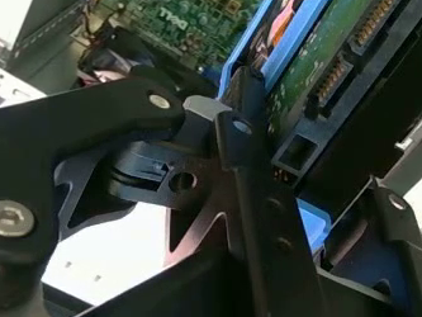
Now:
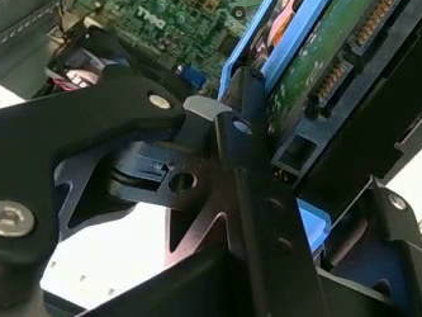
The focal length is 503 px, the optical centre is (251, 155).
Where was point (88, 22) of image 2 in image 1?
[112, 23]
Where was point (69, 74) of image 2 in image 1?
[96, 74]
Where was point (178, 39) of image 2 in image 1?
[199, 40]
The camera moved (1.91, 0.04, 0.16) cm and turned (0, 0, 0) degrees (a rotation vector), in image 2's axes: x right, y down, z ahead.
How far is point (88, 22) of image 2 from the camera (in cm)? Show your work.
Match in image 1: (112, 23)
Lens distortion: small
Without the rotation = (112, 23) rotated by (0, 0, 0) degrees = (112, 23)
Shift in x = 112 - 88 = 24 px
Pixels from centre = 112 - 251 = -139 px
Depth = (focal length * move right - pixels from centre * move ahead) / shift = (503 * 1.91 - (-139) * 0.16) / 24 = (960.73 - (-22.24)) / 24 = 982.97 / 24 = 41.0 cm
